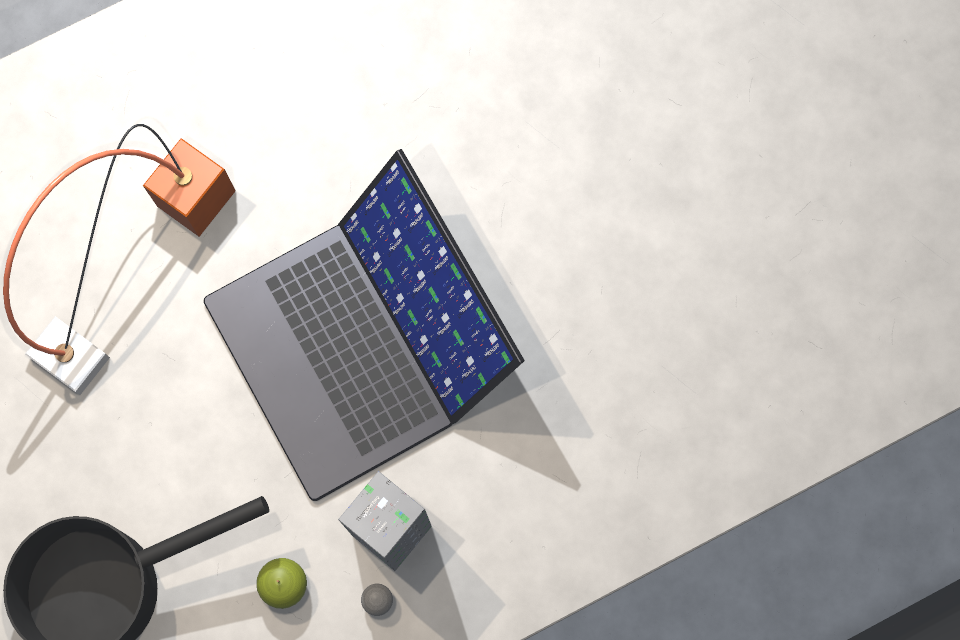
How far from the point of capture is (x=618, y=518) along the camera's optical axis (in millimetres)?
2173

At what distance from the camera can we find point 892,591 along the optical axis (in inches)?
119.76

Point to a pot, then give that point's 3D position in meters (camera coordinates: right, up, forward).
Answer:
[96, 576], at (-0.482, -0.322, 2.162)

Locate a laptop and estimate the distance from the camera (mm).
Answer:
(365,335), 2217 mm

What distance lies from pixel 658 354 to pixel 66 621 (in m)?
0.820

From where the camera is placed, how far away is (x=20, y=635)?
2057 mm

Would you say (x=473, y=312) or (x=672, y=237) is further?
(x=672, y=237)

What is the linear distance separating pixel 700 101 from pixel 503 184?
0.940 ft

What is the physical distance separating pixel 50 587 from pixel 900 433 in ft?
3.581

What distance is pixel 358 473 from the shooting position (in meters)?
2.178

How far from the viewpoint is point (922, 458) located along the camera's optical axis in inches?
121.79

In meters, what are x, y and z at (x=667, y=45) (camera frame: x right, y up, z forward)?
(0.252, 0.369, 2.313)

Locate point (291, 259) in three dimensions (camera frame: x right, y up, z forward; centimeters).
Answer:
(-24.5, 7.9, 224.2)

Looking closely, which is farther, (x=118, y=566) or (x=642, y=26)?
(x=642, y=26)

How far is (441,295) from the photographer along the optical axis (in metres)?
2.125

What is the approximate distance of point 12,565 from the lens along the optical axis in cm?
208.3

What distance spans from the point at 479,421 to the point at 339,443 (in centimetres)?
18.1

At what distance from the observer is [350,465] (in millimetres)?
2181
